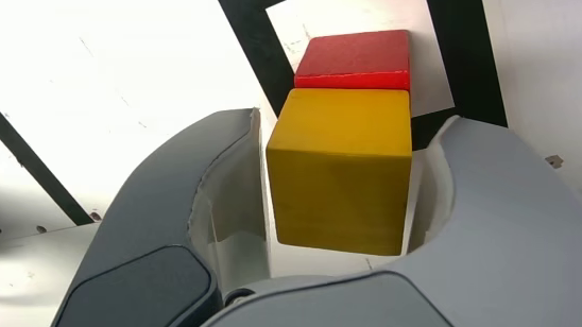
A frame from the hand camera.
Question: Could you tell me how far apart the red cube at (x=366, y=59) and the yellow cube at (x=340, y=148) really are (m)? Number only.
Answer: 0.049

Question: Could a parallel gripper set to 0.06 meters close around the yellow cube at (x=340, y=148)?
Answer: Yes

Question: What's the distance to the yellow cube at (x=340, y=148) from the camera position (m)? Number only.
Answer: 0.115

